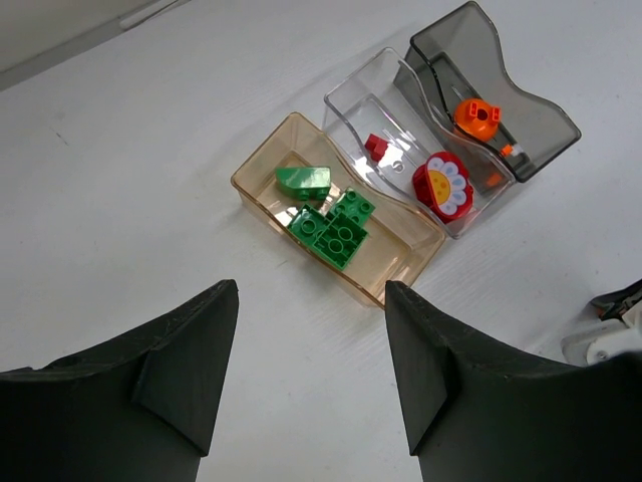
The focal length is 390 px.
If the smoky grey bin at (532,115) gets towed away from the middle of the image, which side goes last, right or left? left
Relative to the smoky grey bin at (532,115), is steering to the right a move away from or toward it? toward
